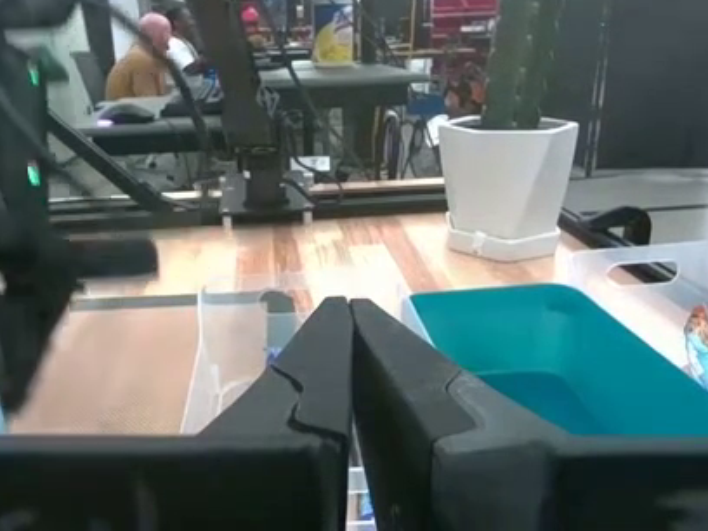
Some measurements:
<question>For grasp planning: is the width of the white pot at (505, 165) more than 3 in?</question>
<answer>Yes.</answer>
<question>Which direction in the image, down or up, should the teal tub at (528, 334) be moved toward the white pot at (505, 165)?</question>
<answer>Up.</answer>
